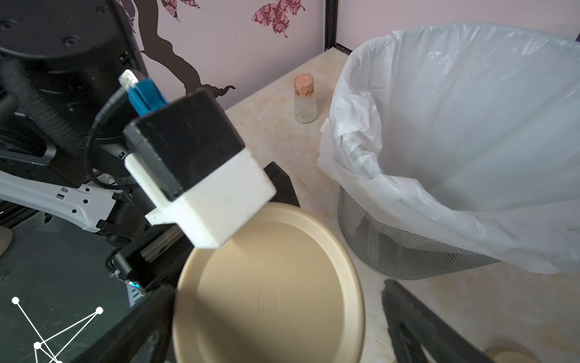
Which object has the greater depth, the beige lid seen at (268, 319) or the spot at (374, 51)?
Probably the spot at (374, 51).
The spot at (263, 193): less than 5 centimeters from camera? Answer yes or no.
no
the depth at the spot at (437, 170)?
Roughly 35.3 centimeters from the viewpoint.
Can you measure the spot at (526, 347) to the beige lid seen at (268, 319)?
Straight line: 46.4 centimeters.
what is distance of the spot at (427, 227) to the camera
That's 17.5 centimeters.
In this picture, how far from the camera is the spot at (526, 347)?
About 34.0 centimeters from the camera.
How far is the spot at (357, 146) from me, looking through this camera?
Maybe 19.3 centimeters.
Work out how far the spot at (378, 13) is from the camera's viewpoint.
Approximately 60.8 centimeters.
